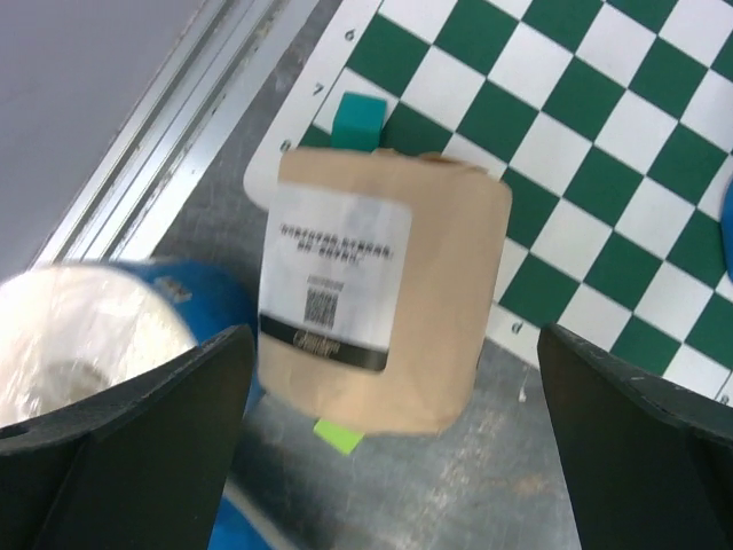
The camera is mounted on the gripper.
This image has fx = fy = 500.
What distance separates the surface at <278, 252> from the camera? Its depth is about 211 millimetres.
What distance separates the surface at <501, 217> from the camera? Its depth is about 206 millimetres.
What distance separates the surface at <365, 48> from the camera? Its depth is about 286 millimetres.
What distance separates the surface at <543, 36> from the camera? Its depth is about 280 millimetres.
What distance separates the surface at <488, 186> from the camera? Its depth is about 197 millimetres.
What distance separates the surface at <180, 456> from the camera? Its depth is about 101 millimetres.
